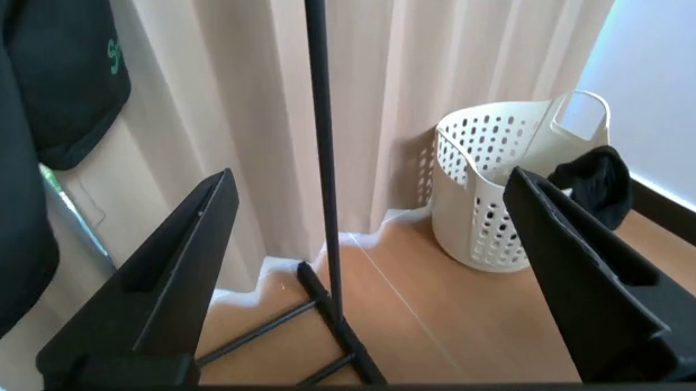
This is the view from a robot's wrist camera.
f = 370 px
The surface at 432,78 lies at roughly 87 centimetres from the camera.
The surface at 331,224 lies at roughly 64 centimetres from the camera.
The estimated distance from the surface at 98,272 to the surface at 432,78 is 81 centimetres.
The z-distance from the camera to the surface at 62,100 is 39 centimetres.
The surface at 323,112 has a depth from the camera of 49 centimetres.
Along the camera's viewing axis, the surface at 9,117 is 31 centimetres out.
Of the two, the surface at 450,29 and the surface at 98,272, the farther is the surface at 450,29.
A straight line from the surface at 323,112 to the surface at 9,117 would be 32 centimetres long.
